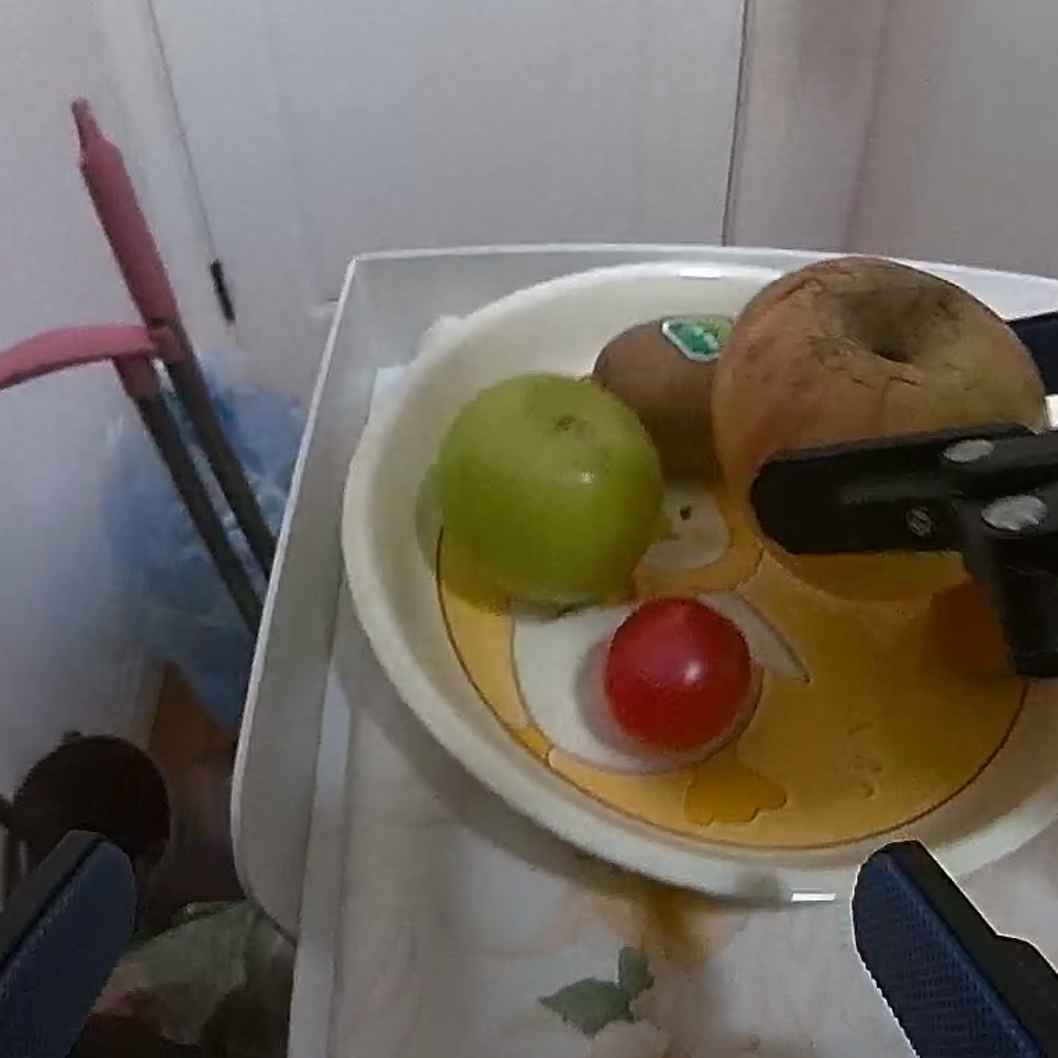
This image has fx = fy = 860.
- If the image is read out row by row starting from the top, is the small red fruit at <678, 660> reached after the green apple? Return JSON.
- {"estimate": "yes"}
- In top-left-origin pixel coordinates, would checking whether the y of the green apple exceeds the y of the small red fruit at <678, 660> return true? Return JSON.
- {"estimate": "no"}
